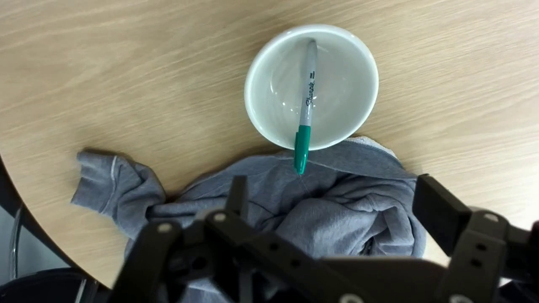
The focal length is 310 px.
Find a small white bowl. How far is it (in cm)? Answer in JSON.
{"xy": [337, 92], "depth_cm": 35.5}
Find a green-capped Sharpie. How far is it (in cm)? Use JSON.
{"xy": [307, 110], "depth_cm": 32.6}
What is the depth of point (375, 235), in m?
0.42
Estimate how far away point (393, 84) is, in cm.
36.9
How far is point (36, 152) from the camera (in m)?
0.39
